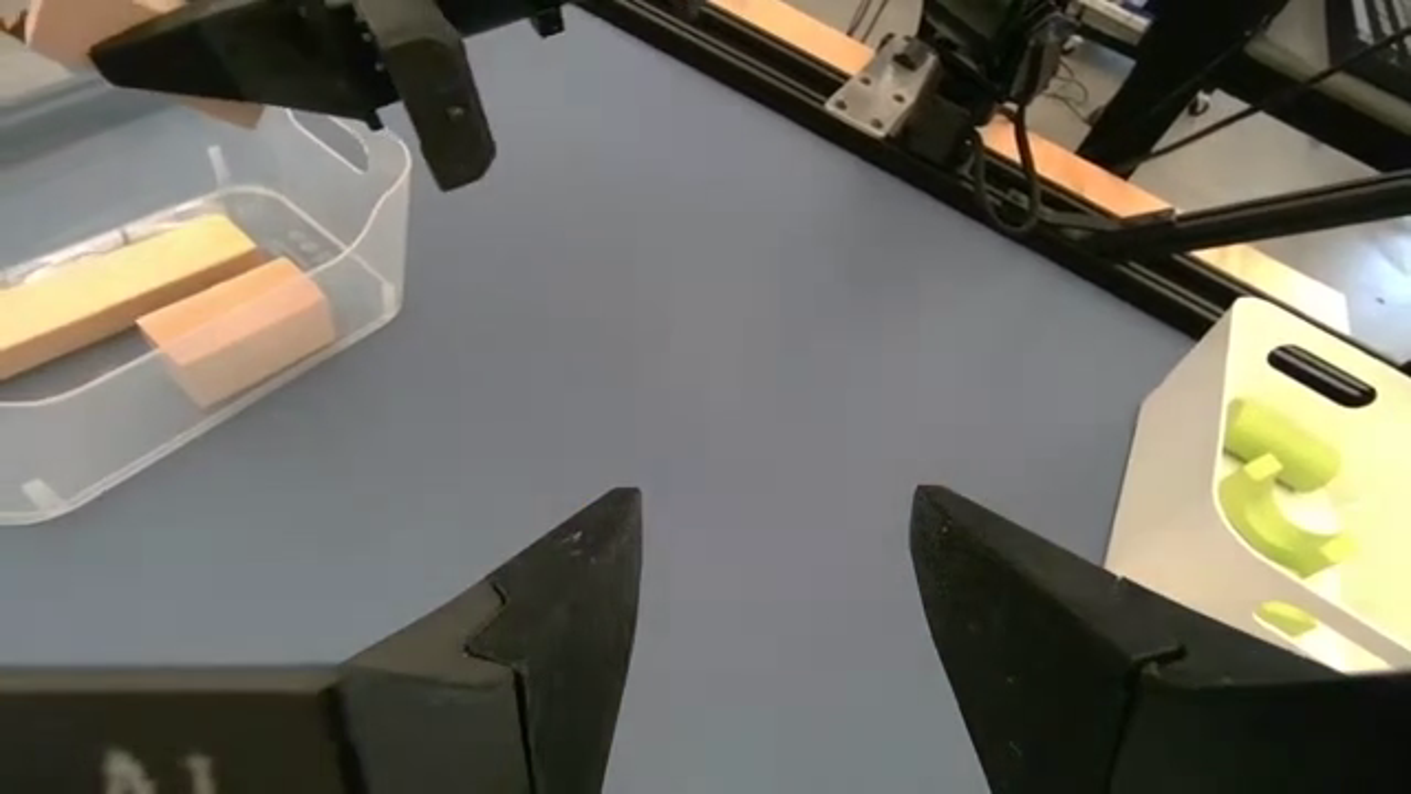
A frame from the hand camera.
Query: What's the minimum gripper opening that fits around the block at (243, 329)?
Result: I'd estimate 1.6 in.
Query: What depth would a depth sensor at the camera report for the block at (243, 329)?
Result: Estimated at 10.5 in.
